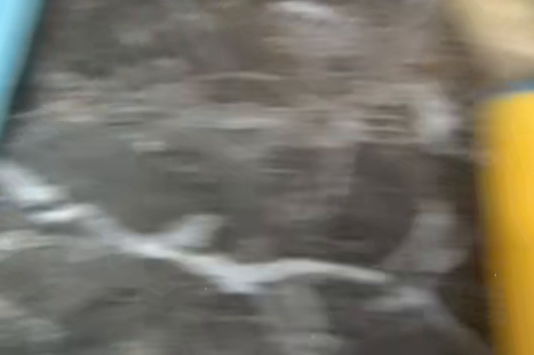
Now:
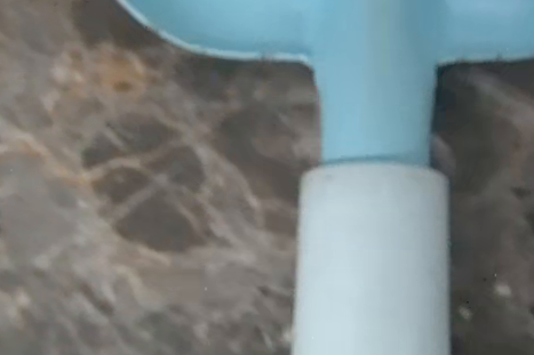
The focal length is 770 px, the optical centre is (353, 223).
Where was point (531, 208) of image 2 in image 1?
out of view
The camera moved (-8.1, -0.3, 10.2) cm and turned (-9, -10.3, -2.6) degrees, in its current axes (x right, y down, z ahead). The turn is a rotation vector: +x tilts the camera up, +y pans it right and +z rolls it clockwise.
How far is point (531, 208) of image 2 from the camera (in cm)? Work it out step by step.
Same point in image 1: out of view, so can't triangulate
Estimated depth ≈ 10.3 cm
